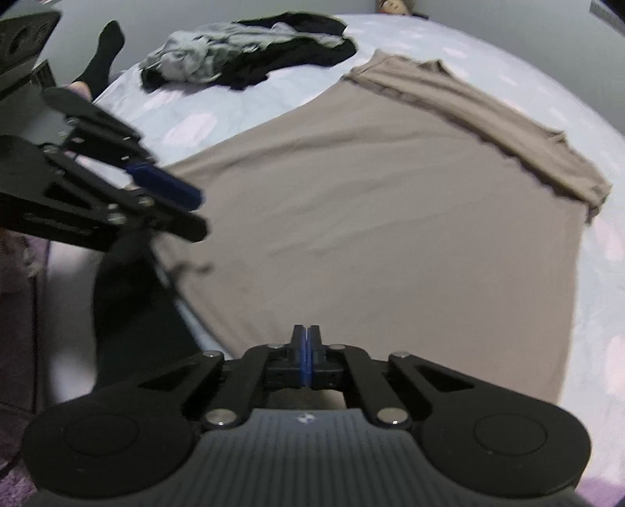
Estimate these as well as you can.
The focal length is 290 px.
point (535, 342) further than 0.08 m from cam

Yes

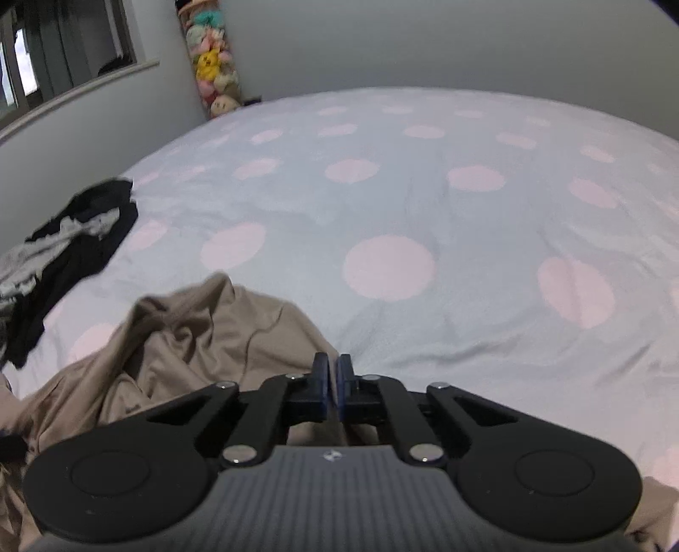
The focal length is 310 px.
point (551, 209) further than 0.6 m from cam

No

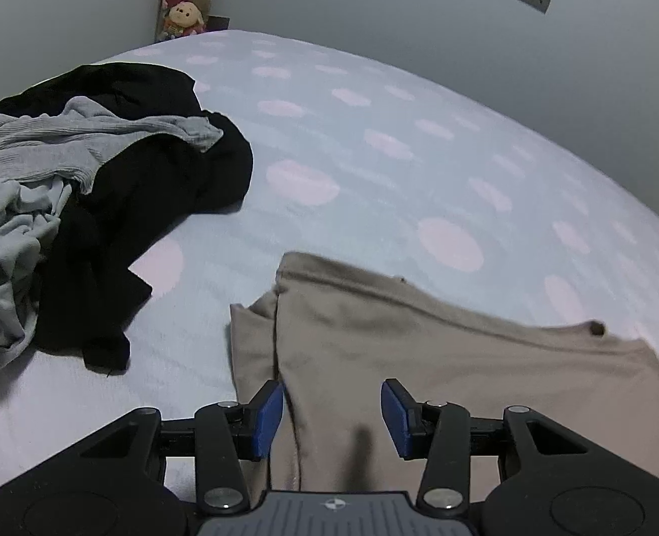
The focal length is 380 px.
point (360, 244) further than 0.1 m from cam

Yes

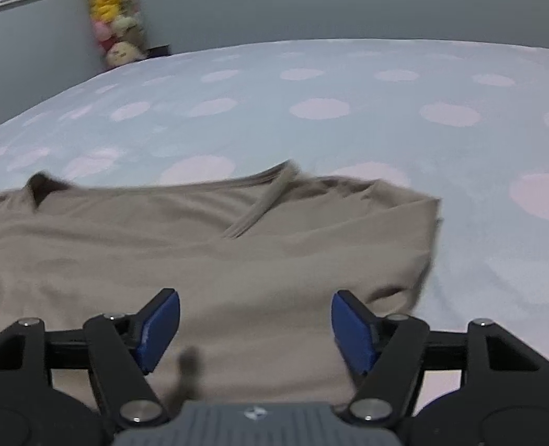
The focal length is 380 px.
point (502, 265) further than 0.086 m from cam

Yes

